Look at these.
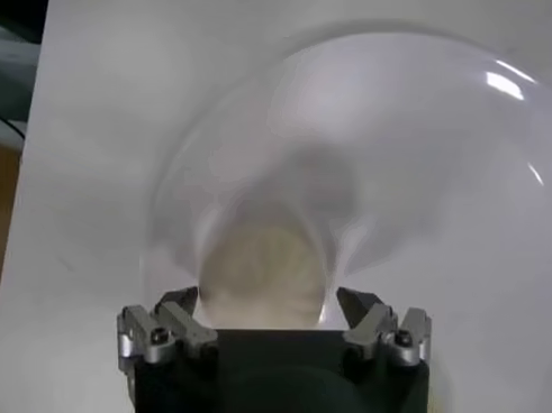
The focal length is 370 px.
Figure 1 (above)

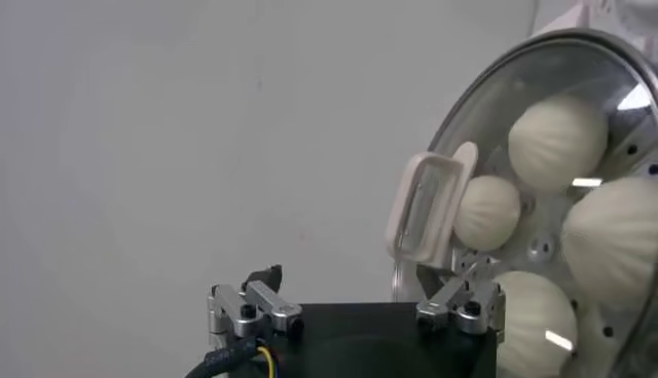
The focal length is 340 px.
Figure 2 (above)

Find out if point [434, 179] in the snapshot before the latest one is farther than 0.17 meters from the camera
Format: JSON {"answer": true}
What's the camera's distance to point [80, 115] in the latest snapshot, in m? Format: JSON {"answer_m": 0.505}
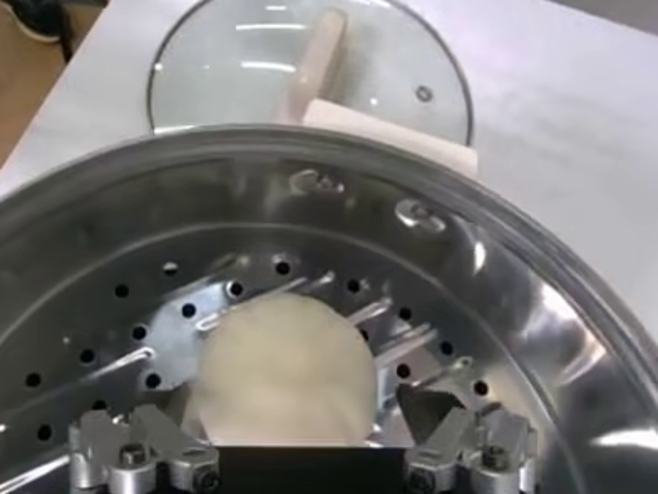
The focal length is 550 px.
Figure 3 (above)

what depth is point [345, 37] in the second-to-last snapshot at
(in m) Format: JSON {"answer_m": 0.582}
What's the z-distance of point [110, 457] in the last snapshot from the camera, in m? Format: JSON {"answer_m": 0.139}
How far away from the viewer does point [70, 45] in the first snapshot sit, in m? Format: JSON {"answer_m": 0.255}
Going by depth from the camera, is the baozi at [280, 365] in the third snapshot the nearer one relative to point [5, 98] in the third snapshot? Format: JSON {"answer": true}
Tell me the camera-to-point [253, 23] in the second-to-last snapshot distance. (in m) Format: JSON {"answer_m": 0.555}
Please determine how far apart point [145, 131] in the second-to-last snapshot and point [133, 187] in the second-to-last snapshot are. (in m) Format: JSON {"answer_m": 0.089}
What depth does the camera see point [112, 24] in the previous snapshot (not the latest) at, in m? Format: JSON {"answer_m": 0.517}
